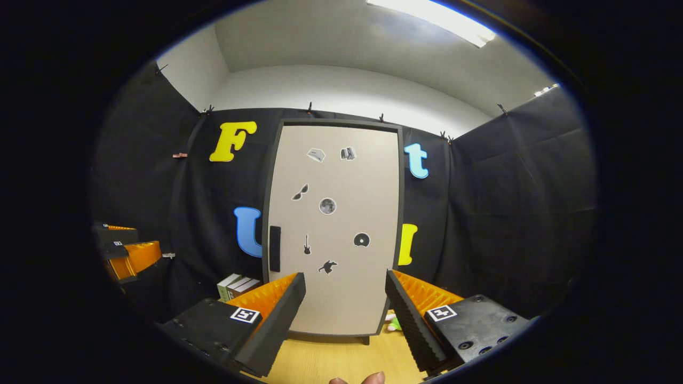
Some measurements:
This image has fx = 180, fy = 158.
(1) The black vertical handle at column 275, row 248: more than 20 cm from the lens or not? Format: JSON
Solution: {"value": true}
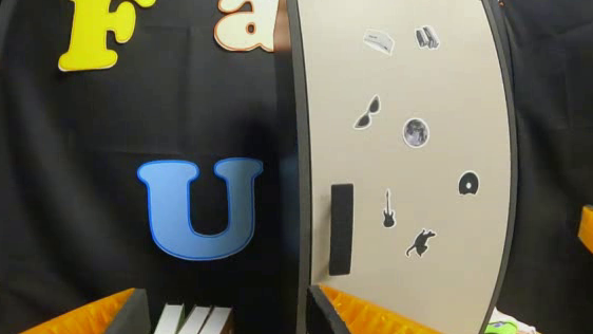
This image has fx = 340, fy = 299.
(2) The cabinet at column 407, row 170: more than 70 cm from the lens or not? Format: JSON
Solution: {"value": false}
